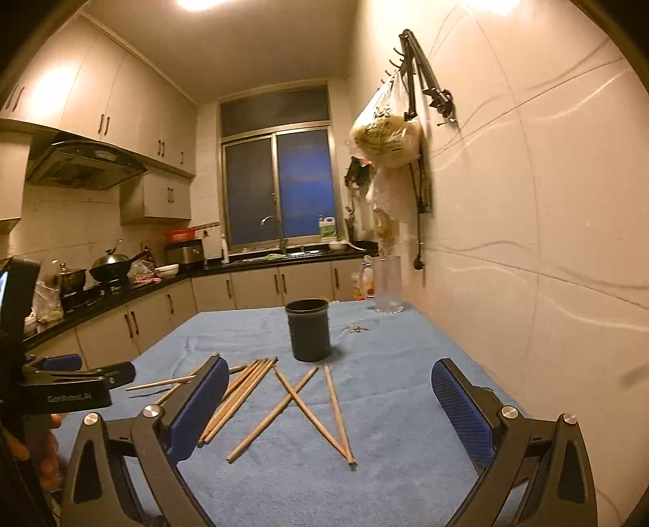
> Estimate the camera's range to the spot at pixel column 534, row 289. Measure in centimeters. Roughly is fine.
33 centimeters.
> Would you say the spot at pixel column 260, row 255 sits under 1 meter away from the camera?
No.
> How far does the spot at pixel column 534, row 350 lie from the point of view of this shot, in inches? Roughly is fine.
13 inches.
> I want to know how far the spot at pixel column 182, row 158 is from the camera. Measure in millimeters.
1772 millimeters.
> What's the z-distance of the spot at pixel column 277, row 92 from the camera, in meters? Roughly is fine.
1.96 meters.
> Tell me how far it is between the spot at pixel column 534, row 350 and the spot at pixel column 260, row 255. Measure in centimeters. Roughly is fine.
214 centimeters.
